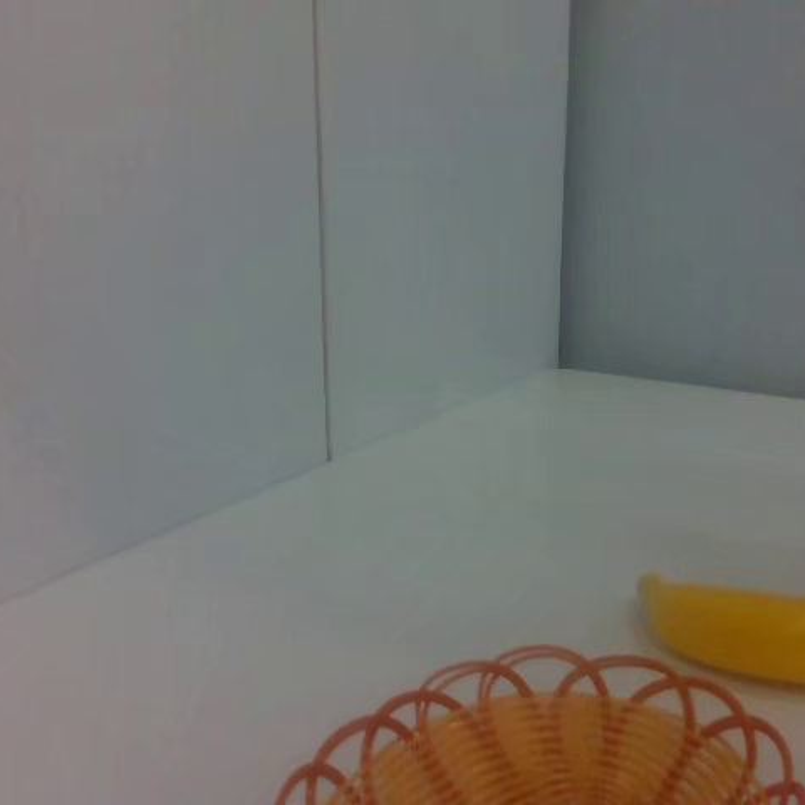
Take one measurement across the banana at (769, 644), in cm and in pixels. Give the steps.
True size: about 4.1 cm
Edges: (766, 681), (774, 594)
Size in the image = sqrt((774 - 766)^2 + (681 - 594)^2) = 87 px
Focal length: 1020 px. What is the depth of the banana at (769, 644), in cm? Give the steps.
Distance from the camera = focal length * true size / size in the image = 1020 * 4.1 / 87 = 48.1 cm
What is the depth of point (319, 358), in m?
0.770
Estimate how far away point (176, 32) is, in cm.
60.9
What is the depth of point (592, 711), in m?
0.386
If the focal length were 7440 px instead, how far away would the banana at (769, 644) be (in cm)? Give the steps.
Distance from the camera = focal length * true size / size in the image = 7440 * 4.1 / 87 = 350.6 cm
